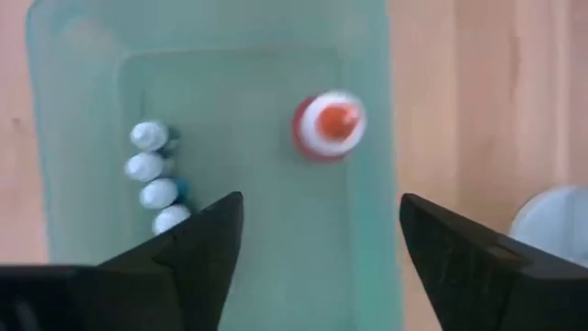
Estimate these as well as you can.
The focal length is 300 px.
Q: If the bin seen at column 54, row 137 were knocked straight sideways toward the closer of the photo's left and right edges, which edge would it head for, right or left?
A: Left.
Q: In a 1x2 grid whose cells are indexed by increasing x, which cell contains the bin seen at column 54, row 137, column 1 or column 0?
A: Column 0.
